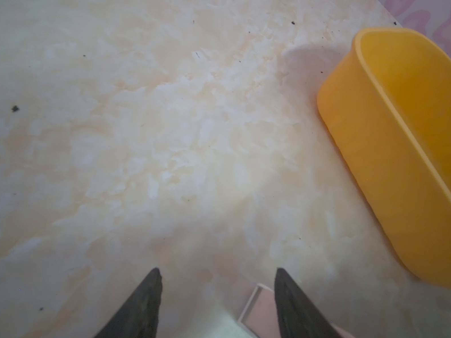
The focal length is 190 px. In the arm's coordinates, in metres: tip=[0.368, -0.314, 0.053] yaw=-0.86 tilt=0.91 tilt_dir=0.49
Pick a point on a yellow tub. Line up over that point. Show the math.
Yellow tub: pixel (418, 164)
Where the gripper would land: (198, 274)
Offset right in the image ≈ 0.152 m
Offset up in the image ≈ 0.070 m
Image right, in the arm's axes = (cos(yaw), sin(yaw)) = (cos(-0.86), sin(-0.86)) = (0.652, -0.758)
Image up, in the arm's axes = (-sin(yaw), cos(yaw)) = (0.758, 0.652)
Move = offset right · image right + offset up · image up = 0.152 · (0.652, -0.758) + 0.070 · (0.758, 0.652) = (0.152, -0.070) m
New position = tip + move = (0.368, -0.314) + (0.152, -0.070) = (0.520, -0.384) m
Length of the move = √(0.152² + (-0.070)²) = 0.167 m
Already lined up (within 0.02 m)? 0.167 ≥ 0.02, so no
